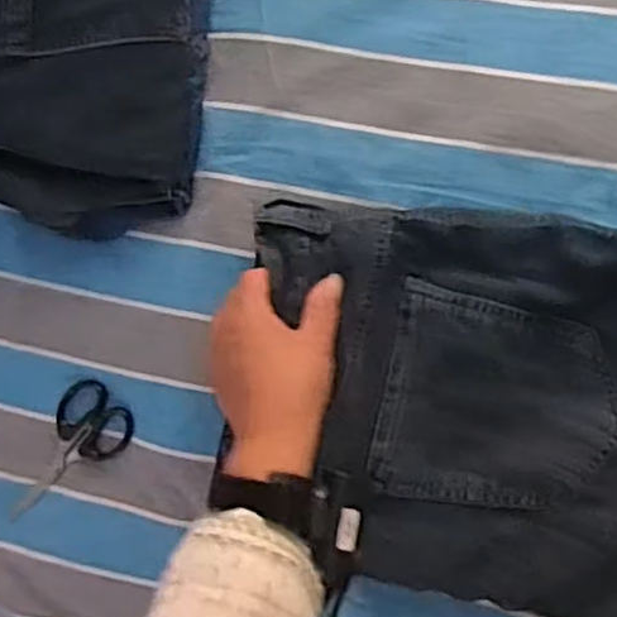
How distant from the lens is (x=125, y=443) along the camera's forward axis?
657 mm

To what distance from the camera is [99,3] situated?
0.61m

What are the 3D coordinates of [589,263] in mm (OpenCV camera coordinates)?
(189, -30, 523)

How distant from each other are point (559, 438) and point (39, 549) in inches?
16.48

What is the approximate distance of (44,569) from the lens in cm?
67.7

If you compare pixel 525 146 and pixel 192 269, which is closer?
pixel 525 146

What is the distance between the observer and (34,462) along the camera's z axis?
674 mm

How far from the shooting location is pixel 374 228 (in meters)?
0.56

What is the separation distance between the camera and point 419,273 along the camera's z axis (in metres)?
0.56

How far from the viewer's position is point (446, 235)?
552 mm

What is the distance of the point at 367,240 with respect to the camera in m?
0.56

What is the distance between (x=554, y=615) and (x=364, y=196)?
32.1 centimetres

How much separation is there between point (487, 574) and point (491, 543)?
0.02m

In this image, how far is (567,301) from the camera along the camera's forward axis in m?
0.53

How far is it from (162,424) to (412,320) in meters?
0.21

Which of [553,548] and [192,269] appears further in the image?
[192,269]

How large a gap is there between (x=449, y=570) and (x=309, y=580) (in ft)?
0.44

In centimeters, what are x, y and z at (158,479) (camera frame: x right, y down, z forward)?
(-11.1, 13.1, 63.8)

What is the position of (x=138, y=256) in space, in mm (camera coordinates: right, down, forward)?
(-130, -41, 662)

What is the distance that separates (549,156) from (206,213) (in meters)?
0.26
